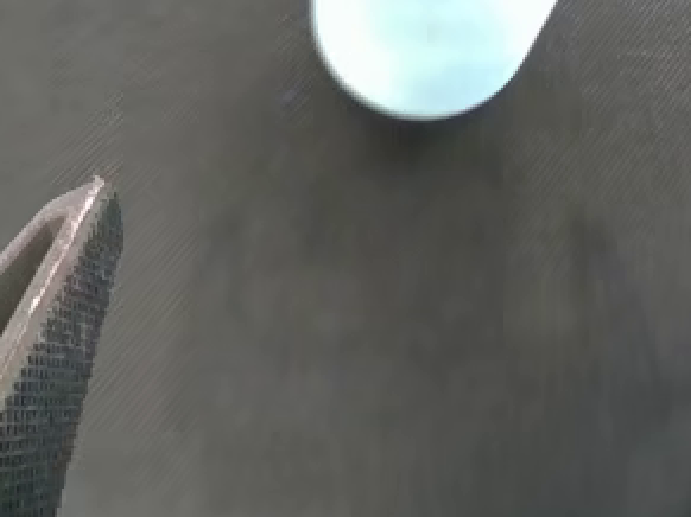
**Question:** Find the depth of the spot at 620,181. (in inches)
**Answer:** 9.2

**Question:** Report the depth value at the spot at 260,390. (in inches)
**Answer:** 8.5

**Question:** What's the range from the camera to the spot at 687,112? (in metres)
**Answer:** 0.242

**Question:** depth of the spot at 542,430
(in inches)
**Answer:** 8.5

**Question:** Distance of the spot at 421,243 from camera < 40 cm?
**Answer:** Yep.

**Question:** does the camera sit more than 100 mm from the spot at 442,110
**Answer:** Yep.

